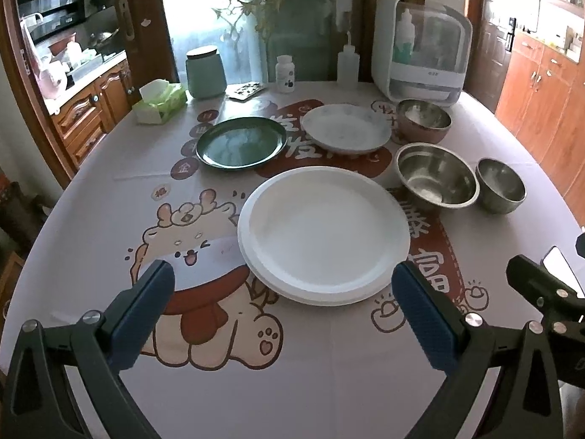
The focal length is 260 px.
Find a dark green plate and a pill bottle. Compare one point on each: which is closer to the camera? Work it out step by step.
Dark green plate: pixel (241, 143), depth ≈ 49.8 cm
Pill bottle: pixel (285, 74), depth ≈ 64.0 cm
Comparison: 49.8 < 64.0
Answer: dark green plate
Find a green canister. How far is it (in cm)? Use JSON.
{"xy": [205, 73], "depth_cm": 63.6}
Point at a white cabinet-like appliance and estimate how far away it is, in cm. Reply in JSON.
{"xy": [426, 48], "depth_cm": 52.6}
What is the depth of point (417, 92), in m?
0.585
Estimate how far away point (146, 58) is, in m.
0.702
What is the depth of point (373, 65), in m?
0.649
